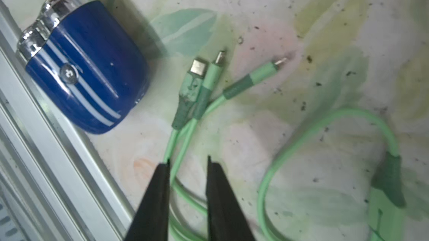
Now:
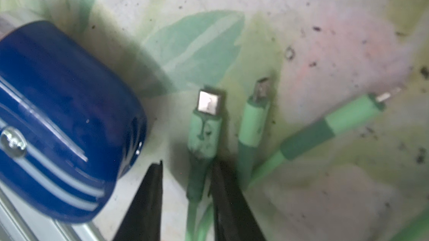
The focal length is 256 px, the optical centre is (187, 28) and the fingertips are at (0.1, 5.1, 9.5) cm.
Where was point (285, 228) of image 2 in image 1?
[225, 148]
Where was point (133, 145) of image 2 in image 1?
[141, 88]
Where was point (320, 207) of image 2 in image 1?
[248, 136]
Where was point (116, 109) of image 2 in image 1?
[133, 63]
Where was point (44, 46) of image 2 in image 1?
[97, 17]
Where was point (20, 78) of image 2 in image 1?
[80, 35]
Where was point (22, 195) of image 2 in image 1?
[65, 110]
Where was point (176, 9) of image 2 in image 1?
[175, 4]
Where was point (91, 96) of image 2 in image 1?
[119, 53]
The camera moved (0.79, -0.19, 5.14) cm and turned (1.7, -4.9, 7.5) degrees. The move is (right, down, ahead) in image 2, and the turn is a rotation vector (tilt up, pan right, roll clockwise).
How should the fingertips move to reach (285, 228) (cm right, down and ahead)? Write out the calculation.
Same point in image 1: (225, 148)
Lens distortion: small
With the camera's turn undone = (225, 148) rotated by (-1.7, 4.9, -7.5) degrees = (265, 152)
Parallax in y = 152 - 228 = -76 px
Pixels from centre = 152 - 28 = 124 px
Depth = (focal length × move down - pixels from centre × move ahead) / parallax = (256 × (-0.19) - 124 × 5.14) / (-76) = (-48.64 - 637.36) / (-76) = -686 / (-76) = 9.0 cm
Right of the camera ≈ 3.5 cm
Down from the camera ≈ 6.6 cm
From the fingertips = (right, down, depth) - fingertips = (3.5, 6.6, 9.0) - (0.1, 5.1, 9.5) = (3.4, 1.5, -0.5) cm
Between the fingers? maybe
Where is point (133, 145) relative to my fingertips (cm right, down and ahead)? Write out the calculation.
Same point in image 1: (141, 88)
Lens distortion: small
With the camera's turn undone = (141, 88) rotated by (-1.7, 4.9, -7.5) degrees = (172, 99)
Parallax in y = 99 - 145 = -46 px
Pixels from centre = 99 - 28 = 71 px
Depth = (focal length × move down - pixels from centre × move ahead) / parallax = (256 × (-0.19) - 71 × 5.14) / (-46) = (-48.64 - 364.94) / (-46) = -413.58 / (-46) = 9.0 cm
Right of the camera ≈ -1.9 cm
Down from the camera ≈ 3.8 cm
From the fingertips = (right, down, depth) - fingertips = (-1.9, 3.8, 9.0) - (0.1, 5.1, 9.5) = (-2.0, -1.3, -0.5) cm
Between the fingers? maybe
